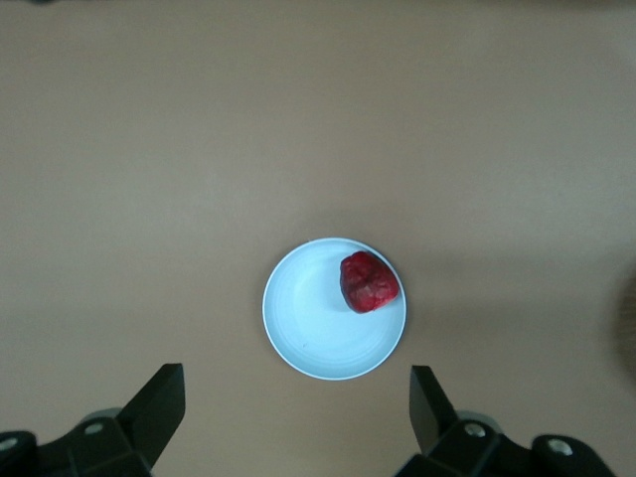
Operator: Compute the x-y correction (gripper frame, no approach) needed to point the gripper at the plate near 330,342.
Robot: 2.3 centimeters to the right and 11.7 centimeters down.
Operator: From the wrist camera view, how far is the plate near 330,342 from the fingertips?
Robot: 40.5 centimeters.
